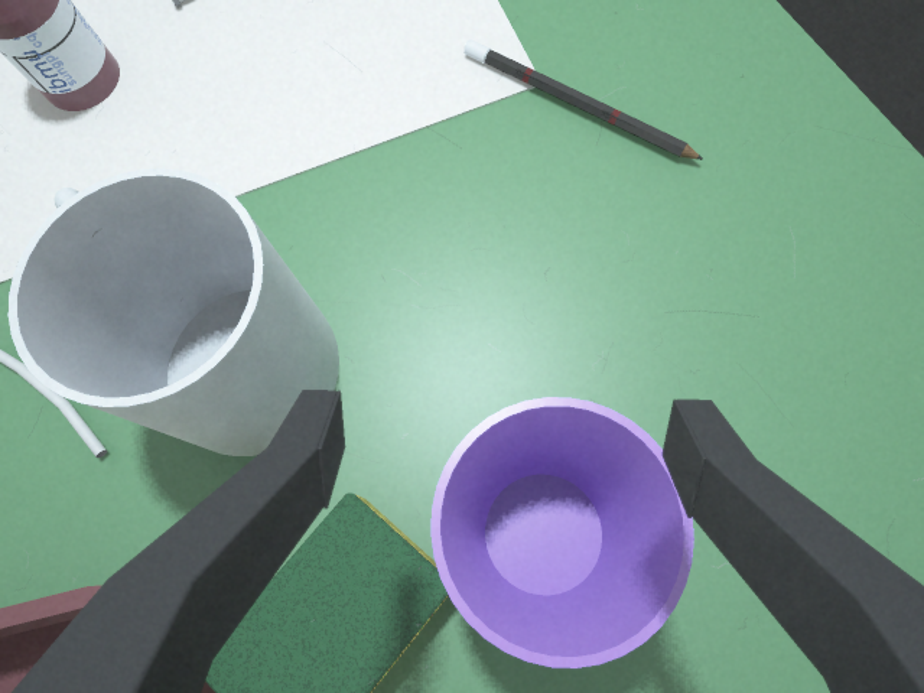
What horizontal-and-vertical displacement aligns the gripper with the cup at [560, 533] (mm)?

right: 32 millimeters, then down: 119 millimeters

what's the in-plane offset to the bottle at [58, 52] from the tool tip's line
In mm, please.

left: 224 millimeters, then up: 63 millimeters

Q: Based on the wrist camera image, which vertical direction must the end effector shift to point directly at the sponge at [334, 609]?

down

hmm, the pencil at [581, 100]... left of my hand or right?

right

Should the TCP slide left or right to align with the mug at [166, 309]?

left

Along the gripper's own up/down axis, how far is the pencil at [581, 100] from the gripper's pointing line (mm)?

up: 40 millimeters

Which direction and how far sideways to align the fingertips with the sponge at [334, 609] (mm)?

left: 62 millimeters

